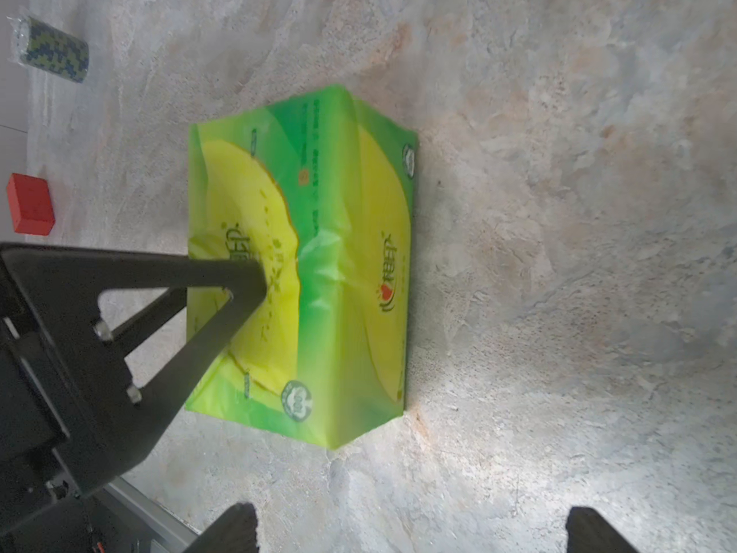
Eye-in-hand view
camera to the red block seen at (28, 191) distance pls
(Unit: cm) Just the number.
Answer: 46
